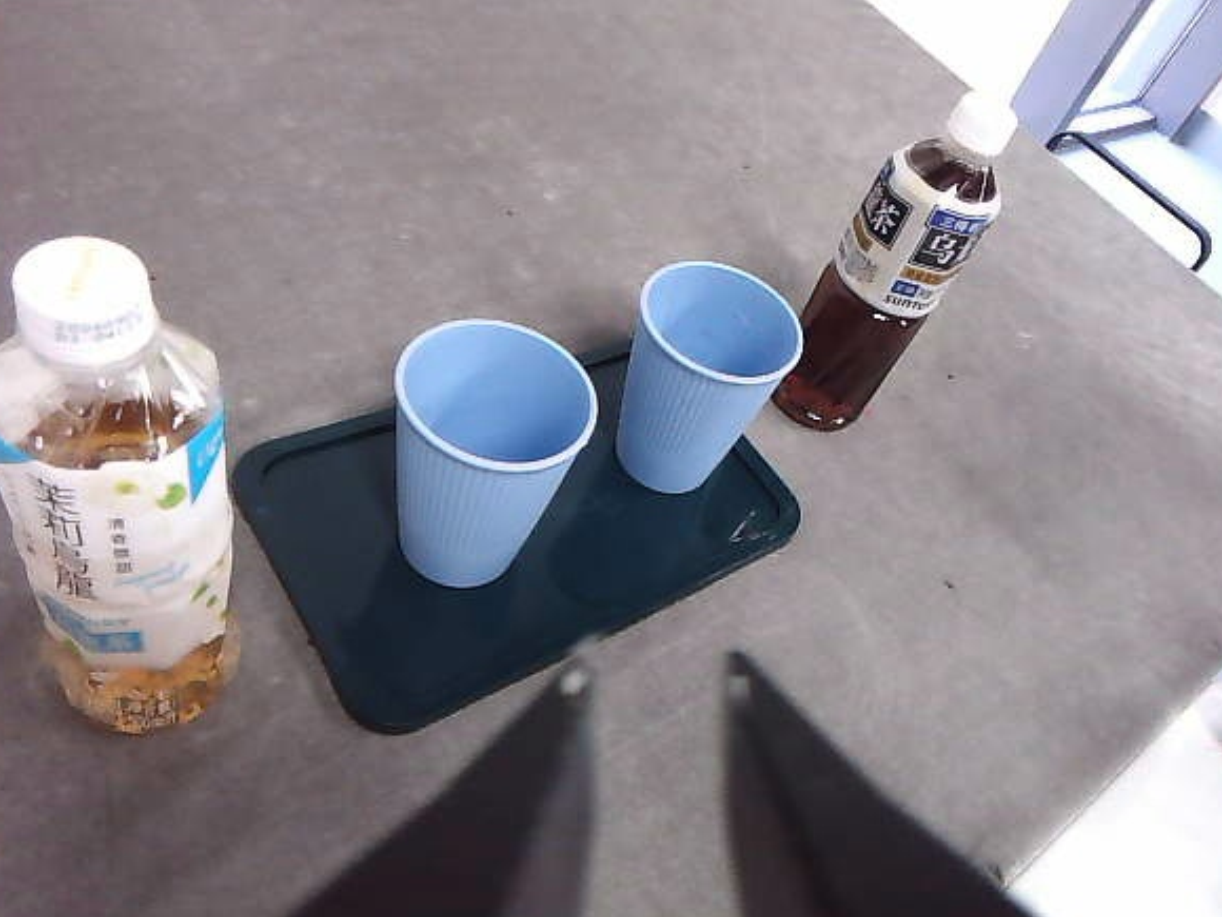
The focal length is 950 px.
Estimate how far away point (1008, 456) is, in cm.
64.6
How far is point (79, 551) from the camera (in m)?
0.271
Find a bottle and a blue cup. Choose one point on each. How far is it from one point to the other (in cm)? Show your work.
Bottle: at (100, 426), depth ≈ 25.2 cm
Blue cup: at (498, 405), depth ≈ 44.5 cm
Gap across the image ≈ 7.3 cm
Depth gap = 44.5 - 25.2 = 19.3 cm
Straight-line distance = √(gap across the image² + depth gap²) = √(7.3² + 19.3²) = 20.6 cm
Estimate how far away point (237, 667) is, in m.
0.404
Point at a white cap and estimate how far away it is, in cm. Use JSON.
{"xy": [81, 289], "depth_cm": 23.6}
